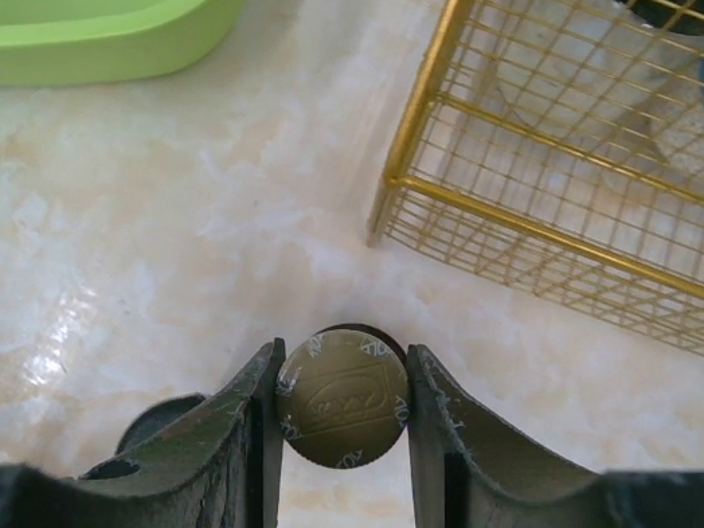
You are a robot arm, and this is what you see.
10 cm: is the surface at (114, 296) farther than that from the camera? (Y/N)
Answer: Y.
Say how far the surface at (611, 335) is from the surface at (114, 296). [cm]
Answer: About 24.2 cm.
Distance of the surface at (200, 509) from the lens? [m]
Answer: That's 0.064 m.
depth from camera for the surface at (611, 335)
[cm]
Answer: Roughly 28.2 cm.
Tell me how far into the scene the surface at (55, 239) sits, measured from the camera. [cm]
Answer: 28.2 cm, roughly.
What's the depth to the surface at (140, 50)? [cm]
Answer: The surface at (140, 50) sits about 24.2 cm away.
